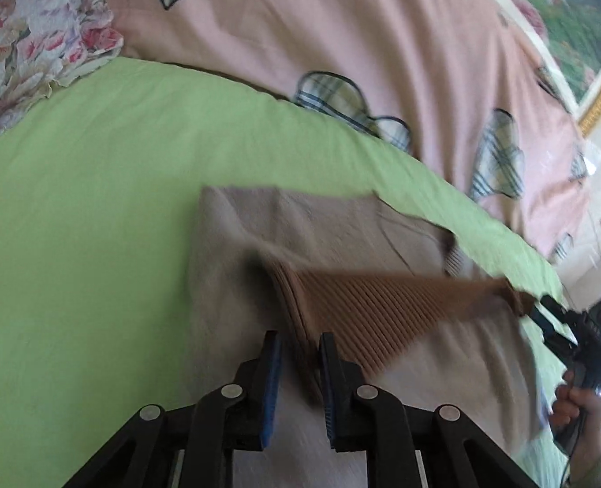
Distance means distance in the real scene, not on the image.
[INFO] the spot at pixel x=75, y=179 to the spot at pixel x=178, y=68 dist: 19.9 centimeters
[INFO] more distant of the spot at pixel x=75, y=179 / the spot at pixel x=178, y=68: The spot at pixel x=178, y=68
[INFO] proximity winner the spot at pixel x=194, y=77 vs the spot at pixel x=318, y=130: The spot at pixel x=194, y=77
